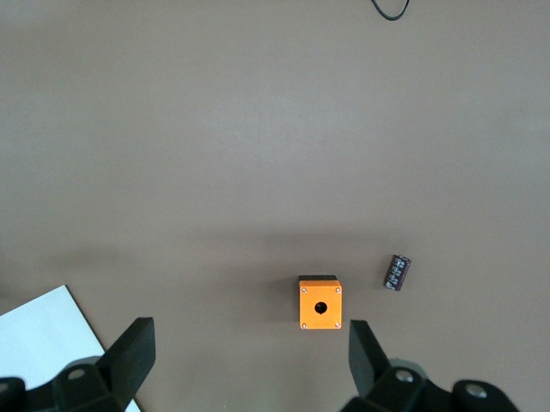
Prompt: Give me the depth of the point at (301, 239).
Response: About 24.8 inches

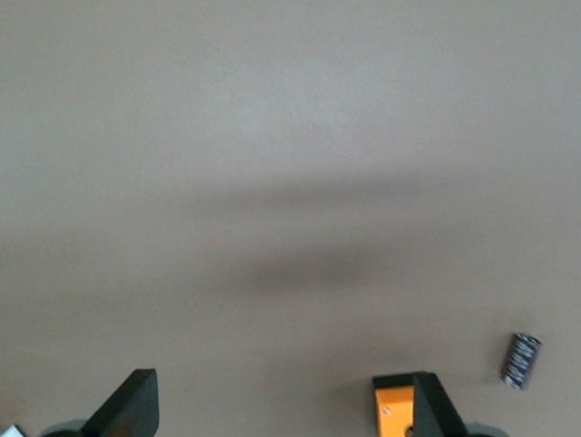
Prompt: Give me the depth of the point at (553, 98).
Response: About 18.7 inches

